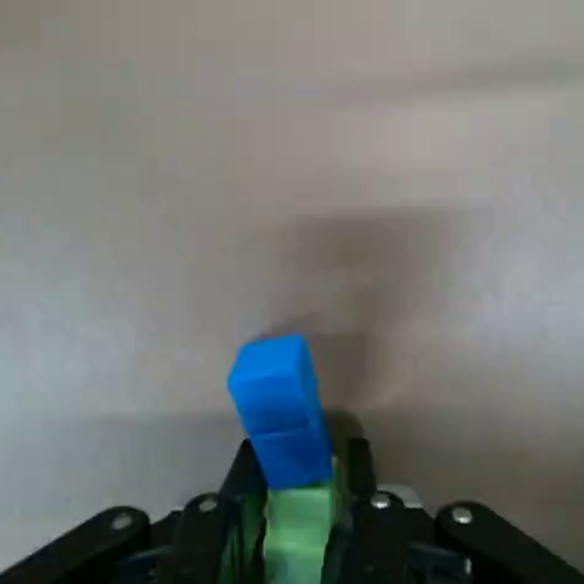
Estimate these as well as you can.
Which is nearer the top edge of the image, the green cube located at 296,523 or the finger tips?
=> The finger tips.
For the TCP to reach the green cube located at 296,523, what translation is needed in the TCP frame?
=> Left 0.002 meters, then down 0.004 meters, then back 0.030 meters.
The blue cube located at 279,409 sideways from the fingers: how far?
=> Left 0.005 meters.
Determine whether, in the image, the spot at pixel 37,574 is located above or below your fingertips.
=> Below.
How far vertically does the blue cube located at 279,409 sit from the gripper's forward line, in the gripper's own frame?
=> Up 0.029 meters.
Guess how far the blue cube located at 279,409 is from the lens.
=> Roughly 0.120 meters.
